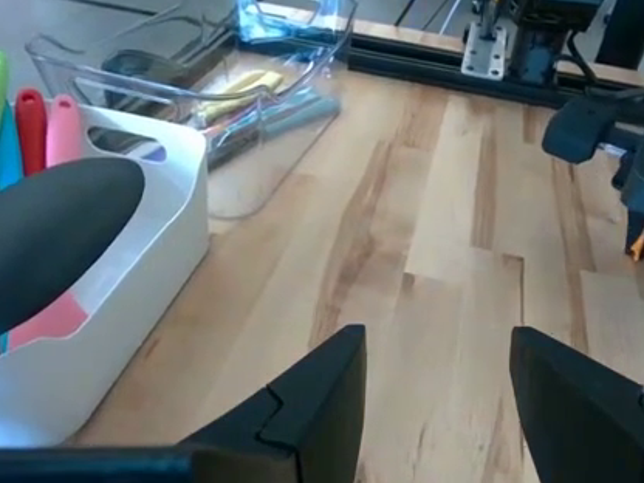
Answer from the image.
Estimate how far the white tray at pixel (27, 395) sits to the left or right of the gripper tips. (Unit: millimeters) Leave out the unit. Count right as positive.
-167
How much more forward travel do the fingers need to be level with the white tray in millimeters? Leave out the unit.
82
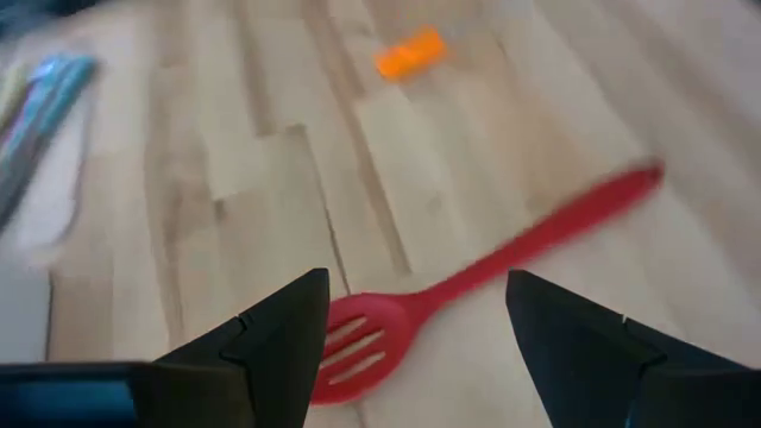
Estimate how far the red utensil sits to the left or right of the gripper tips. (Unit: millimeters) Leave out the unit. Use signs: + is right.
-9
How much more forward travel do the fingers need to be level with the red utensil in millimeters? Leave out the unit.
102
